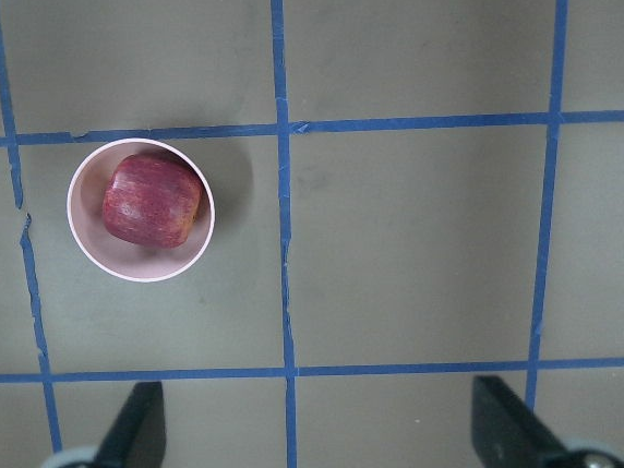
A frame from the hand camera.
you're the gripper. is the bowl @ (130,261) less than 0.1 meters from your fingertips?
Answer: no
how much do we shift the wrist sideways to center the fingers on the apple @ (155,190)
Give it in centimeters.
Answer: Maybe 11.0 centimeters to the left.
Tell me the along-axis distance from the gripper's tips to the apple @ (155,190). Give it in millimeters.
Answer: Something like 243 millimeters.
